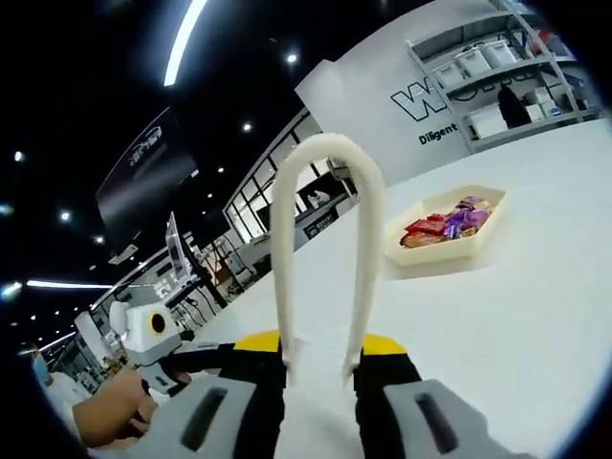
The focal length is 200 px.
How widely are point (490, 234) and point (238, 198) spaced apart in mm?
5661

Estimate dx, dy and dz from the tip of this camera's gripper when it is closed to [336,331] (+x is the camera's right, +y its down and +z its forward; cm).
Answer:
(1.0, 4.5, 8.1)

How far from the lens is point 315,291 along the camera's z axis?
0.341 meters

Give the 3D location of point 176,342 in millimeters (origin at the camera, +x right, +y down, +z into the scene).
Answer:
(-182, 130, 188)

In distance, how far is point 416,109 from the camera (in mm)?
1813

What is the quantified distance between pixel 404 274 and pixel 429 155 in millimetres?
2448

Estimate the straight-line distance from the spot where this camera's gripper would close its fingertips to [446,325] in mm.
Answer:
95

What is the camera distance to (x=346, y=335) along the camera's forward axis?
0.635 ft

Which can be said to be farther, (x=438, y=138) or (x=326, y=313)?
(x=438, y=138)

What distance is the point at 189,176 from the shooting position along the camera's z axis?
571 mm

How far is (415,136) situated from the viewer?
6.585ft

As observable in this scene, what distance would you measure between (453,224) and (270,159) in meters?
4.601

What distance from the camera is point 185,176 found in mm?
557

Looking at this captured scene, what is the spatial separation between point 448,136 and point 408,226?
7.648 ft

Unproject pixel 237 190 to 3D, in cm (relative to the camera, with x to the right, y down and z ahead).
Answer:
(-219.0, -140.2, 510.7)

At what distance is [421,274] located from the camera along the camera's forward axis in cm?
21.3

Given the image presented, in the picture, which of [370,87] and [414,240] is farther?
[370,87]

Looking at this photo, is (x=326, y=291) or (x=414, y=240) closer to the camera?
(x=414, y=240)

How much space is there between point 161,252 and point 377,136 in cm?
547.0

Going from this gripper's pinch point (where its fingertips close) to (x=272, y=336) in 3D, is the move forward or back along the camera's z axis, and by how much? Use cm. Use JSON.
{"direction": "back", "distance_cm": 3.6}

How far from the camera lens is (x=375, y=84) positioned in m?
1.879

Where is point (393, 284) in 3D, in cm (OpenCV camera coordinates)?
(9.3, 5.2, 23.2)

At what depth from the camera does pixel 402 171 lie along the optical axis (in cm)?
229.4

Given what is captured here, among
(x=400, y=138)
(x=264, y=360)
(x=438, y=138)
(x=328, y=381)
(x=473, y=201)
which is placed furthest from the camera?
(x=400, y=138)

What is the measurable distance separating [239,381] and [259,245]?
289.4 centimetres

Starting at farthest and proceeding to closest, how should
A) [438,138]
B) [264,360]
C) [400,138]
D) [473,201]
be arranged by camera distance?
[400,138] → [438,138] → [473,201] → [264,360]

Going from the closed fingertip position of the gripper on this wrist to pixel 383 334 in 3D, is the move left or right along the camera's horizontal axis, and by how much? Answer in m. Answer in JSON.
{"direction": "right", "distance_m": 0.050}
